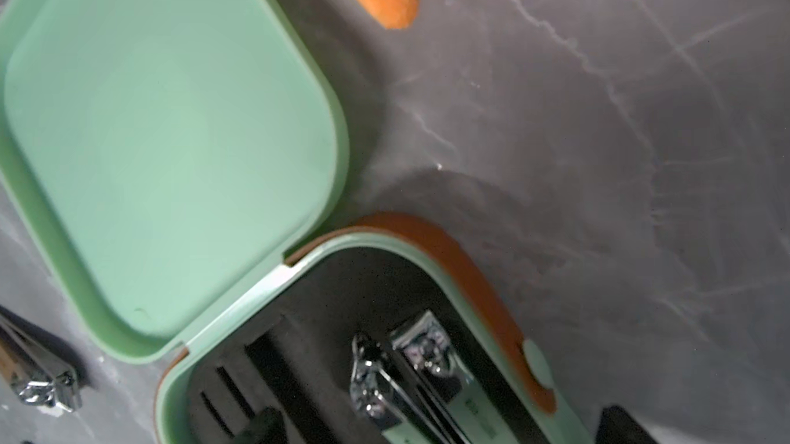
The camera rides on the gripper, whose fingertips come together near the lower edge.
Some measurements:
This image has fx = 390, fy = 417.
the loose clippers left/right of gripper ... left
TCP approach offset of the loose clippers (inches) ... 1.7
